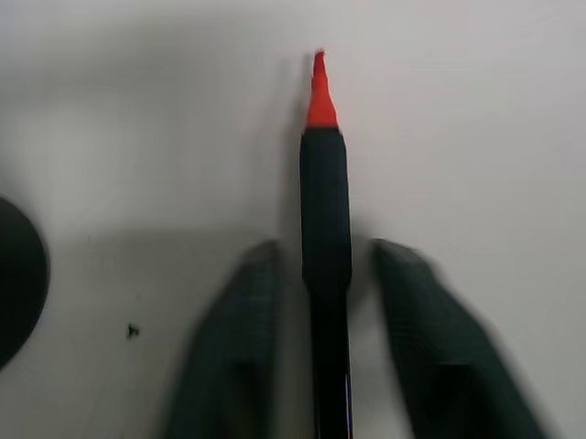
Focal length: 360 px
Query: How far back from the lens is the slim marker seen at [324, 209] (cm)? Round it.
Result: 9 cm
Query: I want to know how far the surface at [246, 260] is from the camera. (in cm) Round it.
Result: 8 cm
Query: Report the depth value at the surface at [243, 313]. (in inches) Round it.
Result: 3 in
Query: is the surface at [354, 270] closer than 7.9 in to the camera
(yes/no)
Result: yes
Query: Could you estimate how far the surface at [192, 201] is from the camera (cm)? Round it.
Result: 11 cm
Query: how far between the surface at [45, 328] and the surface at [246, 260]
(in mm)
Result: 68 mm
